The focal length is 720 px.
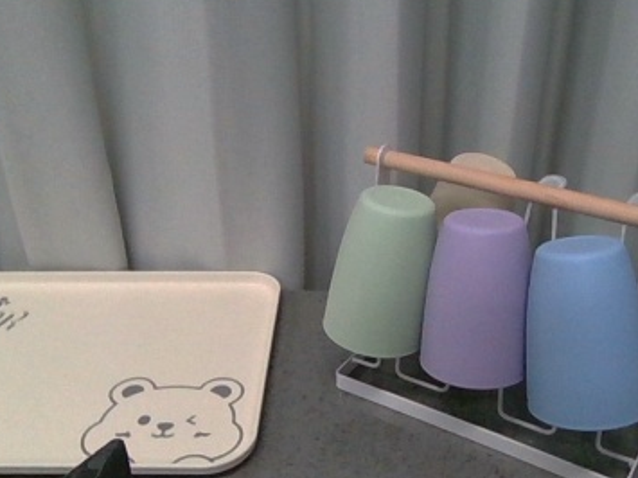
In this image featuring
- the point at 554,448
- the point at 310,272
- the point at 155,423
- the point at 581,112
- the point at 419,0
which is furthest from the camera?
the point at 310,272

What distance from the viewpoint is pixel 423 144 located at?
0.681 metres

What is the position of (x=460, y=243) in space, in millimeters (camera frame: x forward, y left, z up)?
(456, -91, -3)

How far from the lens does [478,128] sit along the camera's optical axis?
66.7 centimetres

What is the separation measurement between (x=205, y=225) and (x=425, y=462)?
0.325 metres

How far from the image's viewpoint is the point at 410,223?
47.8 cm

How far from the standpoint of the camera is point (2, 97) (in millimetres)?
635

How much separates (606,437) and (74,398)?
15.88 inches

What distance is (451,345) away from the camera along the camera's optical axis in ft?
1.541

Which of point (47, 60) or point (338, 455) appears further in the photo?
point (47, 60)

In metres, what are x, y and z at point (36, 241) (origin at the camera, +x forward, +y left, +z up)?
(0.705, 0.273, -0.004)

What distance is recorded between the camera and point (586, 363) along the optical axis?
16.47 inches

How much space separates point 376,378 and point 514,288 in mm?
160

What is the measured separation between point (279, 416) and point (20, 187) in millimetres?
335

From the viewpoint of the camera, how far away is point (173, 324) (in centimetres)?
65.0

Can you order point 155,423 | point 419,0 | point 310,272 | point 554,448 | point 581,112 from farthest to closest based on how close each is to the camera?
point 310,272 > point 581,112 > point 419,0 > point 155,423 > point 554,448

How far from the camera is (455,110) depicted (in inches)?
26.73

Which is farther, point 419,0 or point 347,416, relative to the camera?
point 419,0

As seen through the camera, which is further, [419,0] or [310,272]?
[310,272]

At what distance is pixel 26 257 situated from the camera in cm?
72.9

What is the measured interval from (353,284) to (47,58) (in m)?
0.334

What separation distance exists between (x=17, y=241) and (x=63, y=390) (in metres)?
0.219

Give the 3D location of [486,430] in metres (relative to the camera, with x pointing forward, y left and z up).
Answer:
(0.497, -0.119, -0.137)
